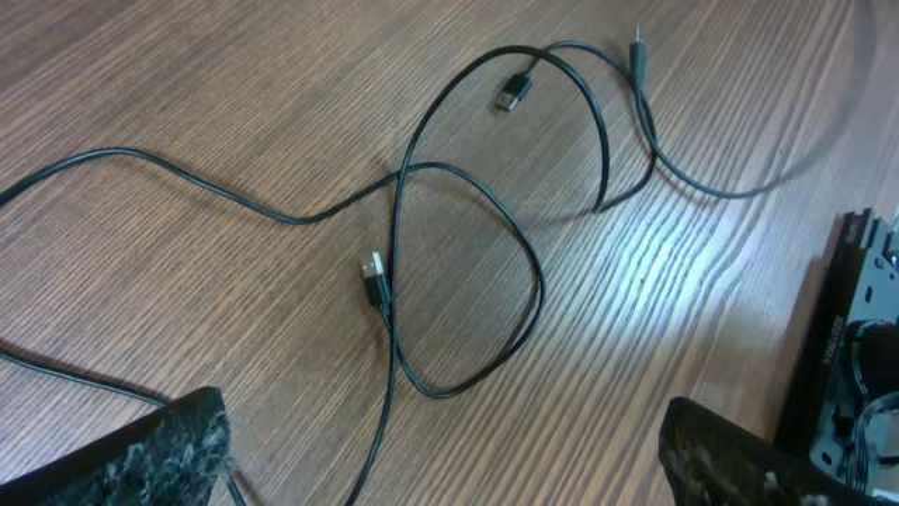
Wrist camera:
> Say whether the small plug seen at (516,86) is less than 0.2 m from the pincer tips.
No
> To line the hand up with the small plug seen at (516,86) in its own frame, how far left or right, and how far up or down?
Right 0.046 m; up 0.038 m
